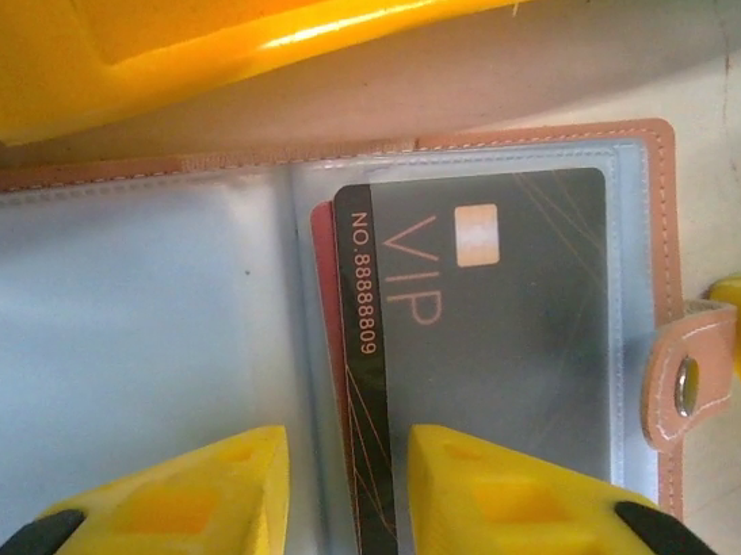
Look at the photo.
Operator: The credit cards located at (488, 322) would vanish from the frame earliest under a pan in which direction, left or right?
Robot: left
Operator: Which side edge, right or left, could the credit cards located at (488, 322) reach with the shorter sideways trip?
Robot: right
